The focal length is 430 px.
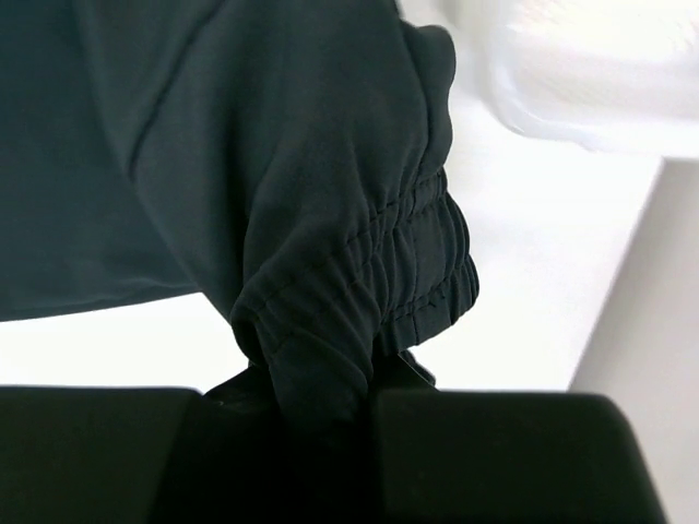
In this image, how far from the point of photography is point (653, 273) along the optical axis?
376 millimetres

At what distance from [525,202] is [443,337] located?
0.422 feet

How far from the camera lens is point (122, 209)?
0.24 m

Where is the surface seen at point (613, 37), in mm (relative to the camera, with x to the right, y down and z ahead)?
(163, -142, 271)

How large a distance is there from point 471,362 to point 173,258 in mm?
266

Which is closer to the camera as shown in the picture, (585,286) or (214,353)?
(214,353)

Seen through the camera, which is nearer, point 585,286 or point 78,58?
point 78,58

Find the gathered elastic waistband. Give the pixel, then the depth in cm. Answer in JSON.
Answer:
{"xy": [360, 284], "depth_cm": 10.1}

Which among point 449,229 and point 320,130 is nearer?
point 320,130

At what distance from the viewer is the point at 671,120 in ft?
0.93

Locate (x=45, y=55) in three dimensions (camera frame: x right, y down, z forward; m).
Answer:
(-0.150, -0.098, 0.203)

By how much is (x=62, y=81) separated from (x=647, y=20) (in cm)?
34.3

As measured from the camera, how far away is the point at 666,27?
27.7cm

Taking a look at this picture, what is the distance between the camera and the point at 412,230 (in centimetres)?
12.7

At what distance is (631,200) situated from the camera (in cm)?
34.8

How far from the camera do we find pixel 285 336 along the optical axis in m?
0.09

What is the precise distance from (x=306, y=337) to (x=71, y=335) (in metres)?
0.26

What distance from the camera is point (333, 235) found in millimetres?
101
